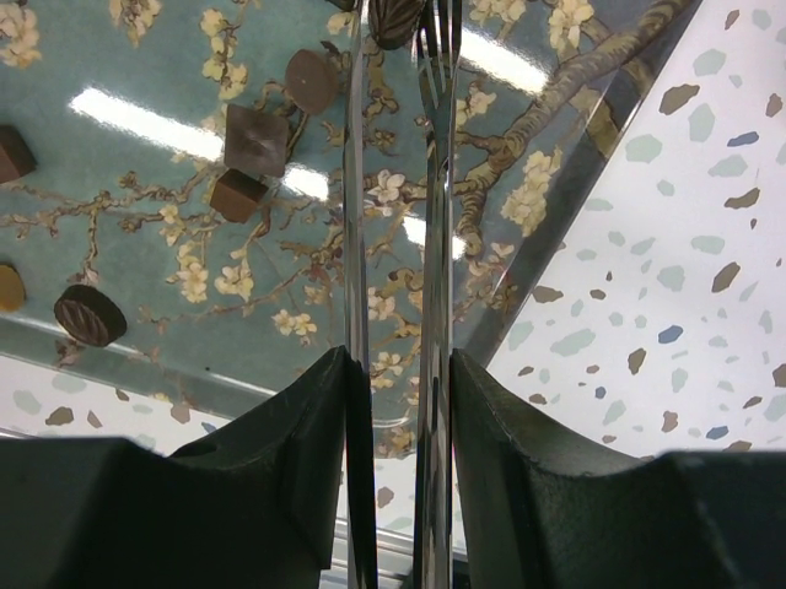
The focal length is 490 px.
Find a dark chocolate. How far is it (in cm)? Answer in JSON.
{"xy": [86, 312], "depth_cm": 24.9}
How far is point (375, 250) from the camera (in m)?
0.26
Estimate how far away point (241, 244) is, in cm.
25.0
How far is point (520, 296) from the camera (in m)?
0.26
